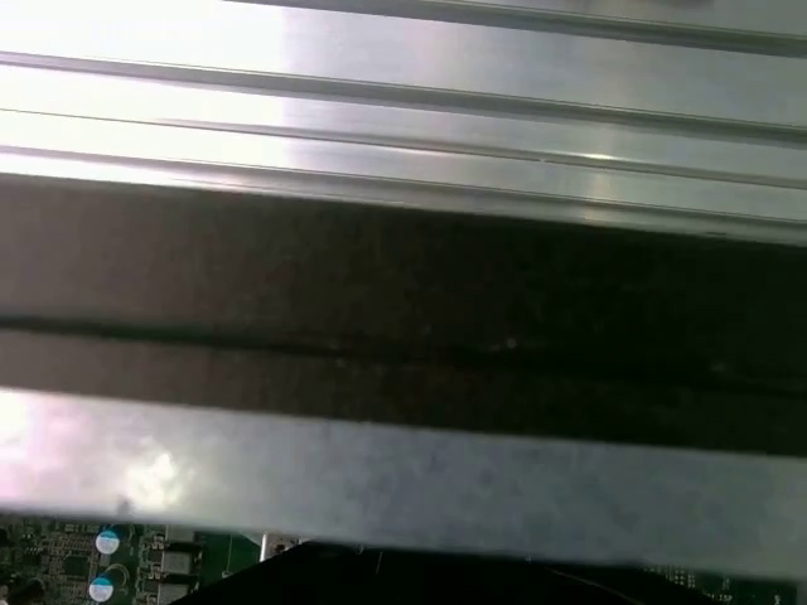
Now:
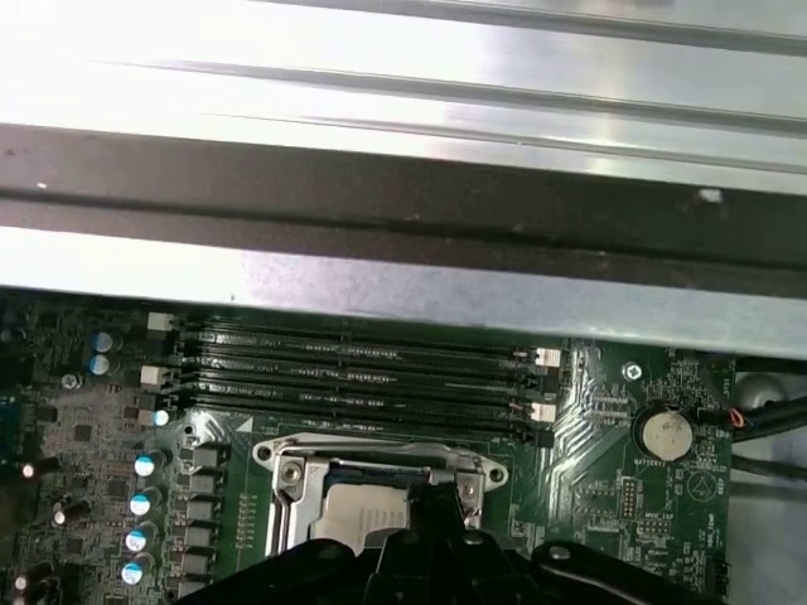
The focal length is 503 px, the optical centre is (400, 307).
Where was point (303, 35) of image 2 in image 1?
[278, 39]
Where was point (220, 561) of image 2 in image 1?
out of view
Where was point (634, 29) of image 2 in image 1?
[645, 31]
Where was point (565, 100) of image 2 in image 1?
[572, 109]
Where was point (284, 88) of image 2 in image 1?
[258, 99]
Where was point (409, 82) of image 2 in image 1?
[398, 91]
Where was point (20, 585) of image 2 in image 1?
out of view
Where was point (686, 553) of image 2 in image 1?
out of view
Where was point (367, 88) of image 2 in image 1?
[352, 98]
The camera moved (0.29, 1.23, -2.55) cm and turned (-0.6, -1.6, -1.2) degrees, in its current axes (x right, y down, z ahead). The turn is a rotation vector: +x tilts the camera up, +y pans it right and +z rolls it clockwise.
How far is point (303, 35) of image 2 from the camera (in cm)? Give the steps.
Match in image 1: (278, 39)
Lens distortion: small
Corrected for the turn = (278, 39) rotated by (0.6, 1.6, 1.2) degrees = (298, 32)
Parallax in x = 298 − 303 = -5 px, too small to triangulate
Depth ≈ 23.2 cm
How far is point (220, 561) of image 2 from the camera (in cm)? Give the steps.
Match in image 1: out of view, so can't triangulate
Depth ≈ 19.9 cm
